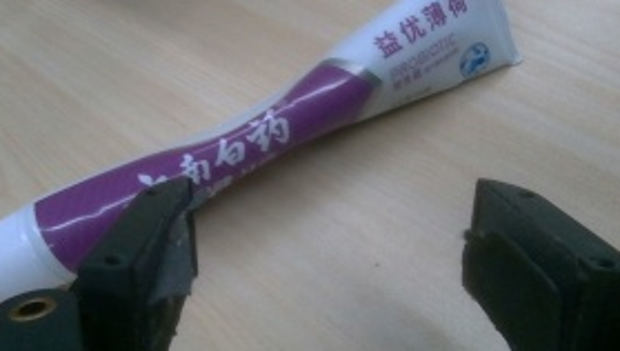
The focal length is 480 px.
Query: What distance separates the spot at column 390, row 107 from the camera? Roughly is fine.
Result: about 17 centimetres
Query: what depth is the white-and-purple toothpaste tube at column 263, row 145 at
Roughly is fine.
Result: about 15 centimetres
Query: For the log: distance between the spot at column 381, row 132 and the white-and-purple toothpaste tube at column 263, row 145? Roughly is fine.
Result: about 5 centimetres
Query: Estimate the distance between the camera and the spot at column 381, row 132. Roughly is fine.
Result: about 18 centimetres
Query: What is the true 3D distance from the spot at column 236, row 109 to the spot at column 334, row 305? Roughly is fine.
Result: about 9 centimetres
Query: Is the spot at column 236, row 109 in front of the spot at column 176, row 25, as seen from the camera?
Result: yes
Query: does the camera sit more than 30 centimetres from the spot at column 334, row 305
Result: no
